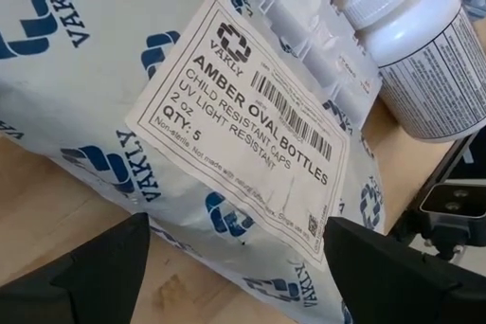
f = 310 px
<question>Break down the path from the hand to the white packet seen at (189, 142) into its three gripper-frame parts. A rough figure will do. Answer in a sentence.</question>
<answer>The displacement from the fingertips to the white packet seen at (189, 142) in the end-effector frame is 17 mm to the left, 31 mm up and 0 mm forward.</answer>
